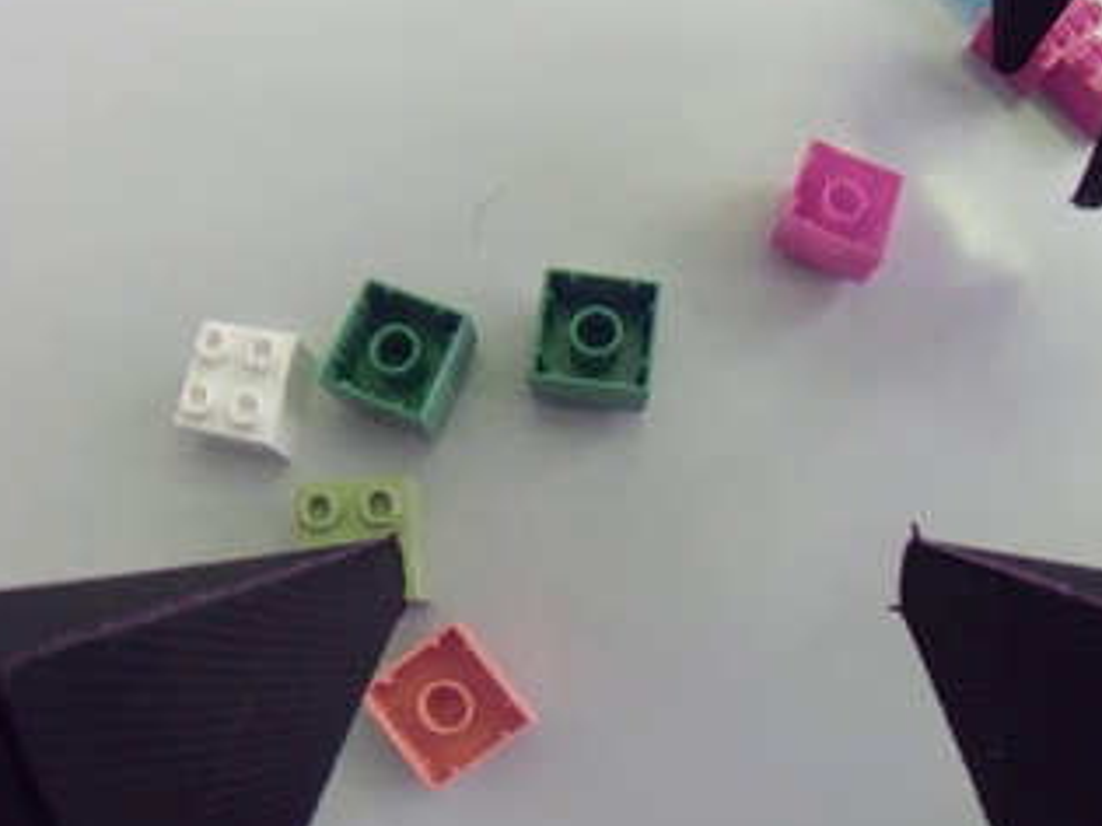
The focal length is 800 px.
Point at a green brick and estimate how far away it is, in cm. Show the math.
Pixel: (599, 309)
Opposite edges: (536, 334), (651, 345)
Span in the image = √((651 - 536)² + (345 - 334)²) = 116 px
Actual span ≈ 3.1 cm
Depth = focal length · actual span / span in the image = 800 · 3.1 / 116 = 21.4 cm
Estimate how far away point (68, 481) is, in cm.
19.8
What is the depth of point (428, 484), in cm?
21.0
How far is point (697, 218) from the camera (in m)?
0.244
